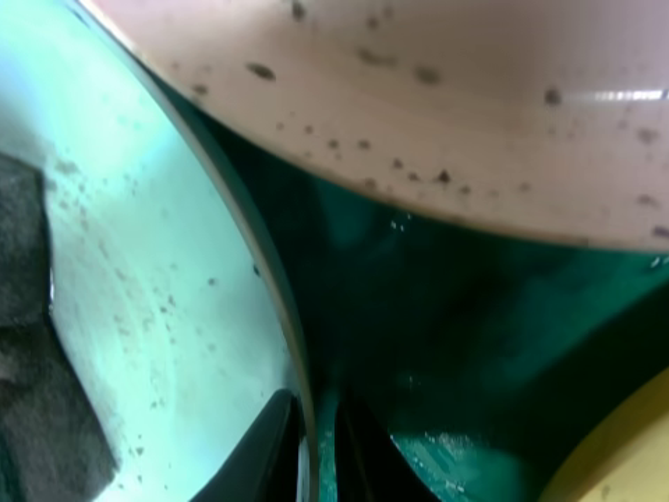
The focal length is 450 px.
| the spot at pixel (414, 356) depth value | 88 millimeters. |
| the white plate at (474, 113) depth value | 68 millimeters. |
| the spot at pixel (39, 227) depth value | 98 millimeters. |
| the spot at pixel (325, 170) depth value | 61 millimeters. |
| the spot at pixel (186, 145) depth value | 84 millimeters. |
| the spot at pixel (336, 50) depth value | 71 millimeters. |
